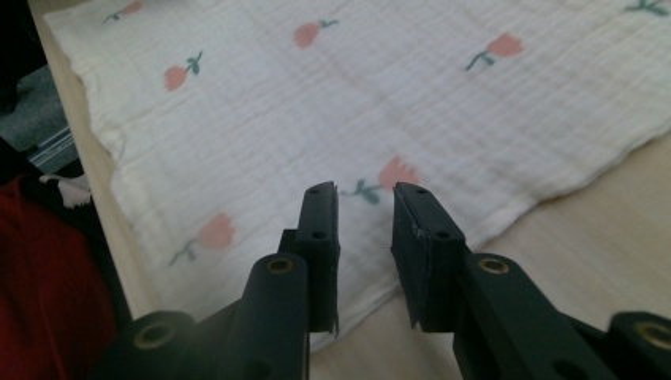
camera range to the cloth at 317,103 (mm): 172
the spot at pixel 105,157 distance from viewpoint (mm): 182
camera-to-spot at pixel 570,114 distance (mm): 140
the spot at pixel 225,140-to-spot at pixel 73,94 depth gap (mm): 37
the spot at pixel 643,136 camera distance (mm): 127
